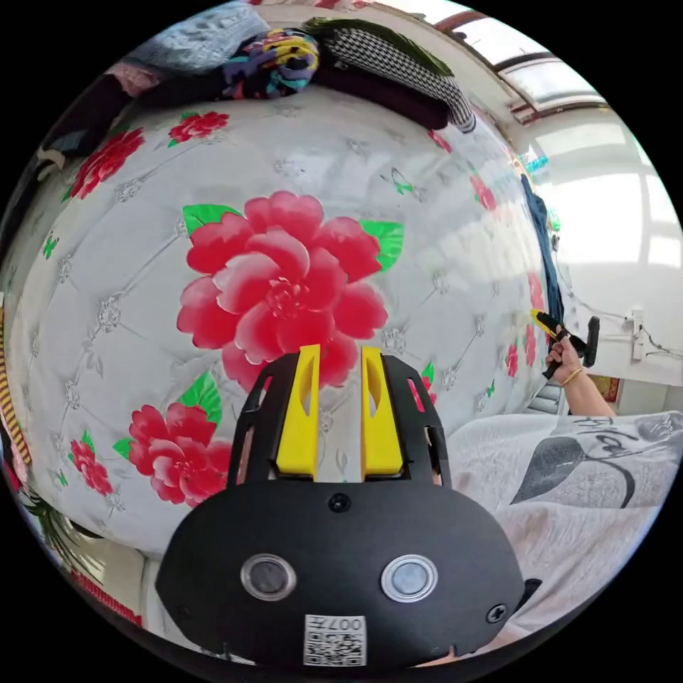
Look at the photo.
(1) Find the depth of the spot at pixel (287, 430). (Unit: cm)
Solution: It's 7.1 cm away.
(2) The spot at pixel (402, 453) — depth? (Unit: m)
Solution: 0.065 m.
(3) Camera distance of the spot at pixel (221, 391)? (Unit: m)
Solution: 0.138 m.
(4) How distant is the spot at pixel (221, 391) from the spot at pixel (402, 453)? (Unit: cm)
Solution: Roughly 13.8 cm.
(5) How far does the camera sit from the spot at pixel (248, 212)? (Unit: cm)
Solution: Depth: 13.8 cm.
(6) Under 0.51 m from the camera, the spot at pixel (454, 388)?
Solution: yes
